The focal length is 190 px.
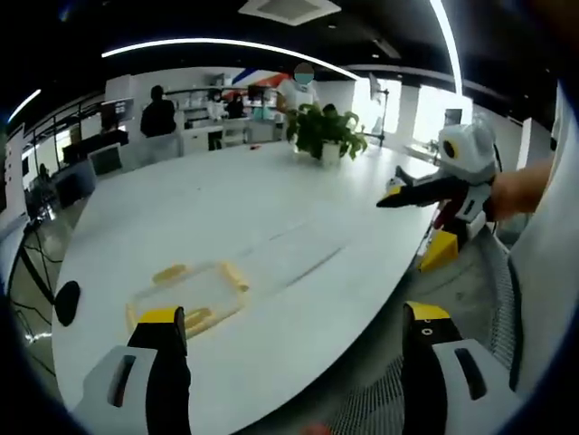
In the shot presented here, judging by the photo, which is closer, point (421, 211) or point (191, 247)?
point (191, 247)

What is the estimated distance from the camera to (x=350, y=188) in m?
0.662

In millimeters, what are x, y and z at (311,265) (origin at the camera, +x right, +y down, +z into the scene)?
(30, 81, 328)

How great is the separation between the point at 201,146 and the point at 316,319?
306.7 centimetres

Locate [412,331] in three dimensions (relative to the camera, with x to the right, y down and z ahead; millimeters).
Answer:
(56, 54, 67)

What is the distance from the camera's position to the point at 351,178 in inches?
29.70

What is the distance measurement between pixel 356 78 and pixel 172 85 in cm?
530.7

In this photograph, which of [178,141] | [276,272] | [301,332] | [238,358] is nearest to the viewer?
[238,358]

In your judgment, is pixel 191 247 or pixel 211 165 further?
pixel 211 165

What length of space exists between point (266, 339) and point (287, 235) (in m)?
0.227

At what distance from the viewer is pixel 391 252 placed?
366 mm

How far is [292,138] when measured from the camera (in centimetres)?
81.2

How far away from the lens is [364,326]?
0.737ft

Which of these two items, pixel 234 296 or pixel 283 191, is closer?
pixel 234 296

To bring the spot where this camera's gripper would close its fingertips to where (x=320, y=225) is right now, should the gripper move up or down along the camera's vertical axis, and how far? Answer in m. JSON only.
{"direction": "up", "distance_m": 0.034}

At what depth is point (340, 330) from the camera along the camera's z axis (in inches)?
8.70

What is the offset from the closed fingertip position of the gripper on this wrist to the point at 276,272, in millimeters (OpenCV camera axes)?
(-27, 39, 184)

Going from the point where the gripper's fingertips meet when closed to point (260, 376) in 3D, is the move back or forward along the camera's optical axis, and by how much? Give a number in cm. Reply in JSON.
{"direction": "forward", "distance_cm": 3.6}

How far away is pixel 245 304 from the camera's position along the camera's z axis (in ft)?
0.815

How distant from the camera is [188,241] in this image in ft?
1.153

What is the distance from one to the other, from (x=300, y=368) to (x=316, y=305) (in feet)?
0.323

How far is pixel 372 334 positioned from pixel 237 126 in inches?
124.95

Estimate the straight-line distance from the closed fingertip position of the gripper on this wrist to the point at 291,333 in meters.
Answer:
0.133

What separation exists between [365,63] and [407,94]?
1484 mm

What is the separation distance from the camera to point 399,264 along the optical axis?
334 millimetres

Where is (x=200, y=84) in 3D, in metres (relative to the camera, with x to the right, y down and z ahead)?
(-2.445, -3.465, 3.660)

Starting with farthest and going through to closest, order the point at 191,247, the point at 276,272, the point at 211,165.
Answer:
the point at 211,165
the point at 191,247
the point at 276,272
